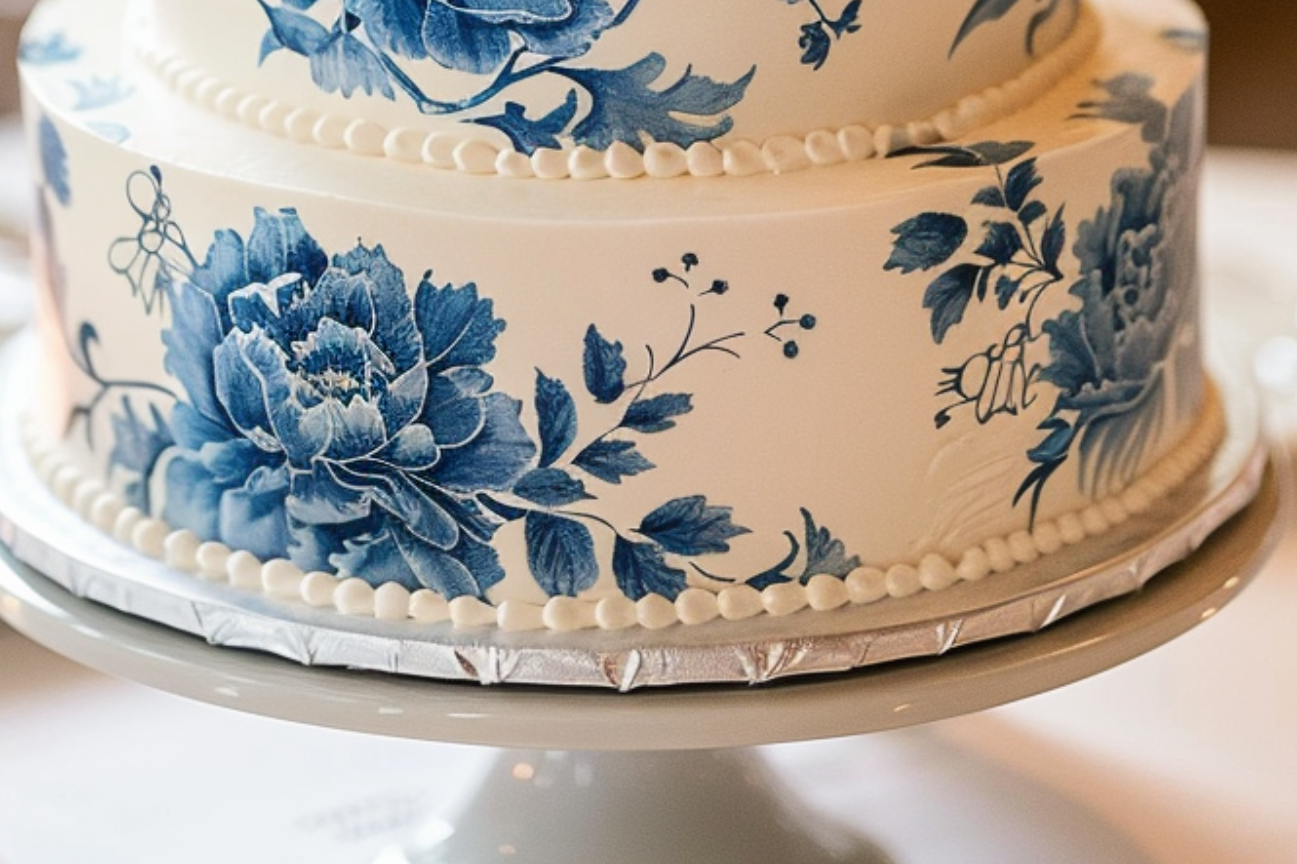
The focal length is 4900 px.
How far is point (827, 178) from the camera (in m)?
1.241
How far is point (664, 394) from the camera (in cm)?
122.1
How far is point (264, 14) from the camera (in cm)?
128.0
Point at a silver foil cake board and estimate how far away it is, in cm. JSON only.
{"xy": [584, 650], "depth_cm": 121.2}
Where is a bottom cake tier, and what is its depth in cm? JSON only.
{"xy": [621, 344], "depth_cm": 121.8}
